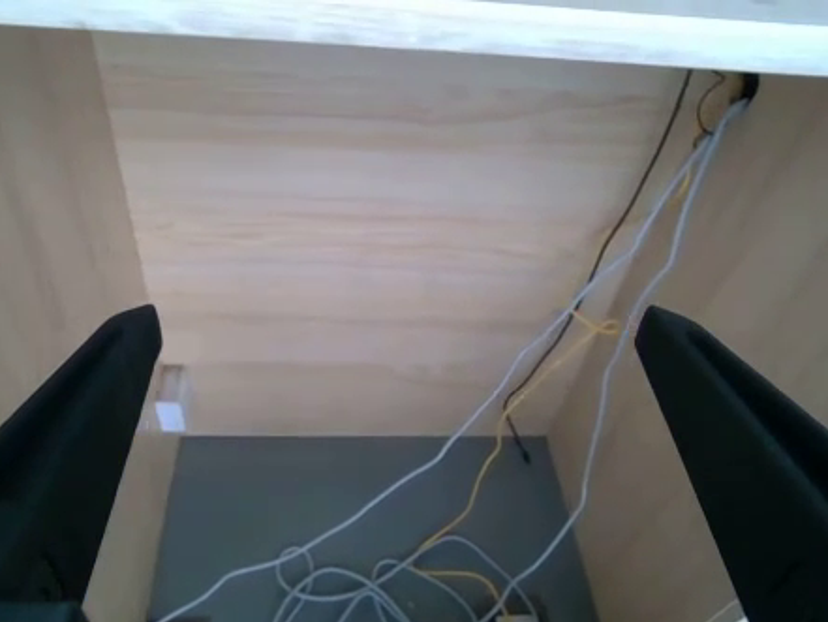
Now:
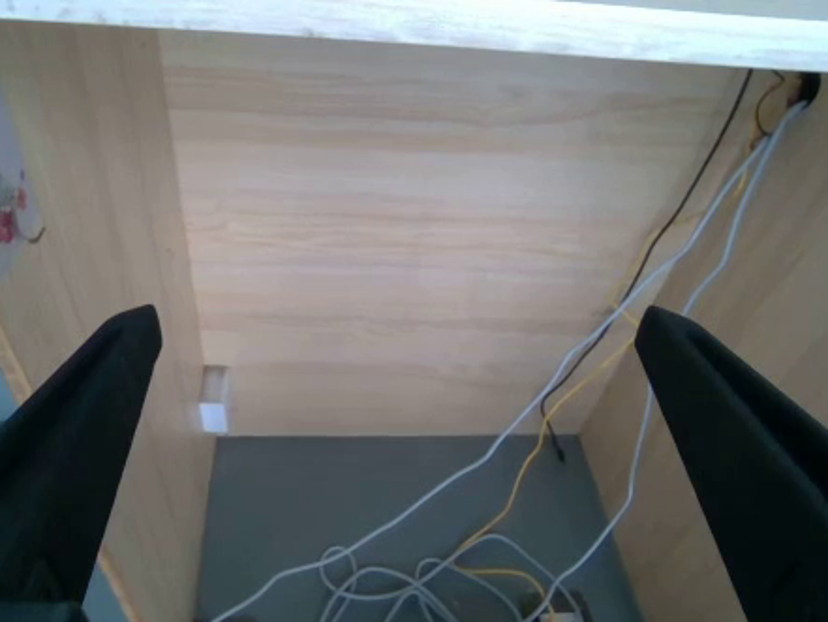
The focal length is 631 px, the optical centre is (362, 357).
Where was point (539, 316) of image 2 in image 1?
[496, 317]
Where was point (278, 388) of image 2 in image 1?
[238, 387]
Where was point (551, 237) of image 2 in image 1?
[502, 237]
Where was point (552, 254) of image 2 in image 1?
[505, 254]
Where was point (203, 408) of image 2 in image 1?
[160, 407]
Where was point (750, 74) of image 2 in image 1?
[690, 73]
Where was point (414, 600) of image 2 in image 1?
[368, 601]
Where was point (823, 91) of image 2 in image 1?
[761, 89]
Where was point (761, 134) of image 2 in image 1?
[703, 132]
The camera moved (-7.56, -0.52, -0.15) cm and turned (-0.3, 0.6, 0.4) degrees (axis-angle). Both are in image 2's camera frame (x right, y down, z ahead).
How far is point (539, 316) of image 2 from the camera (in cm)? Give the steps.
Same point in image 1: (496, 317)
Lens distortion: small
Corrected for the turn = (496, 317) rotated by (0.3, -0.6, -0.4) degrees = (489, 313)
Disparity in x = 489 - 539 = -50 px
Pixels from centre = 489 - 362 = 127 px
Depth = (focal length × move right - pixels from centre × move ahead) / disparity = (631 × (-7.56) - 127 × (-0.15)) / (-50) = (-4770.36 - (-19.05)) / (-50) = -4751.31 / (-50) = 95.0 cm
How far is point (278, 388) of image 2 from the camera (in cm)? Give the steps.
Same point in image 1: (238, 387)
Lens distortion: small
Corrected for the turn = (238, 387) rotated by (0.3, -0.6, -0.4) degrees = (231, 385)
Disparity in x = 231 - 278 = -47 px
Pixels from centre = 231 - 362 = -131 px
Depth = (focal length × move right - pixels from centre × move ahead) / disparity = (631 × (-7.56) - (-131) × (-0.15)) / (-47) = (-4770.36 - 19.65) / (-47) = -4790.01 / (-47) = 101.9 cm
